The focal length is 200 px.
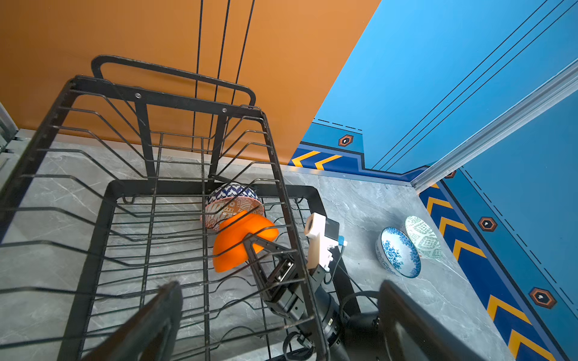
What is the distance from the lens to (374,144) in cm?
63.3

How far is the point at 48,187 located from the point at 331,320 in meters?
0.50

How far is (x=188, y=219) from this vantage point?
40.7 centimetres

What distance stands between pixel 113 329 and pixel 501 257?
0.96m

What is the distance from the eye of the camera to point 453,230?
2.398 feet

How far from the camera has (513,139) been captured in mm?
615

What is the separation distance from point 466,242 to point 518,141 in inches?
12.96

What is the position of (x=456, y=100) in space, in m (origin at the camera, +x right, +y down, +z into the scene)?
(0.471, -0.193, 0.545)

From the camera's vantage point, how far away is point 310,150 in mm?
607

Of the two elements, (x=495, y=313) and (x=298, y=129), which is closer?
(x=298, y=129)

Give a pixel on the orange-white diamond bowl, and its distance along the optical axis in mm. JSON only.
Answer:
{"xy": [232, 203], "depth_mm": 351}

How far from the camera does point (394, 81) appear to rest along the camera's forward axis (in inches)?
18.47

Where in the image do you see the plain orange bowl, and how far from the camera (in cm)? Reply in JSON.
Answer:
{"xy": [226, 257], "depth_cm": 28.5}

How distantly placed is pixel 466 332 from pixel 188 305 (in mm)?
668

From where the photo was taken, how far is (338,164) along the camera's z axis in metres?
0.68

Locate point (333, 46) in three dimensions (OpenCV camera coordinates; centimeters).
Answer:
(9.9, -23.3, 38.6)

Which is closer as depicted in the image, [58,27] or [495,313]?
[58,27]

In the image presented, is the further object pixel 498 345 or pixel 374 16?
pixel 498 345

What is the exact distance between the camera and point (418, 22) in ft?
1.24
